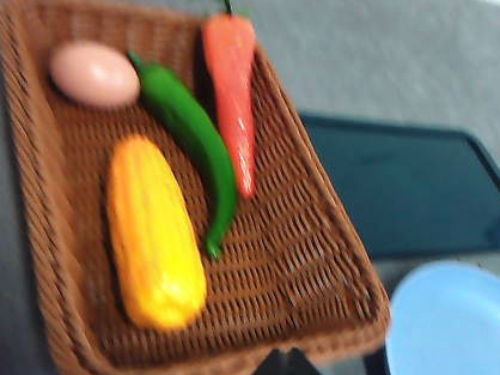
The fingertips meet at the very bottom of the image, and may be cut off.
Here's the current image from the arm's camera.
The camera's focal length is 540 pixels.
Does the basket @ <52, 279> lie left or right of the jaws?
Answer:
left
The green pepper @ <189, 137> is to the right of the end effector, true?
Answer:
No.
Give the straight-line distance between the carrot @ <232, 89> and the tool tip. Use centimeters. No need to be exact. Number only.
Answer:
34
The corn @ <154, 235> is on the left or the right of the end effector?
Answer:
left
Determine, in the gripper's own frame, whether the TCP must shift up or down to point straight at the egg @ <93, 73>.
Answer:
up
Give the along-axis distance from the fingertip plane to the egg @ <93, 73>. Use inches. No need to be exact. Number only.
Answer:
12
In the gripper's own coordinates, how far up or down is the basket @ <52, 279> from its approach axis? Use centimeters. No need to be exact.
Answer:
4 down
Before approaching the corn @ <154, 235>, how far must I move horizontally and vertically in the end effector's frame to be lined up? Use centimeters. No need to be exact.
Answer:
8 left, 4 down
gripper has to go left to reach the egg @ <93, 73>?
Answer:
Yes.
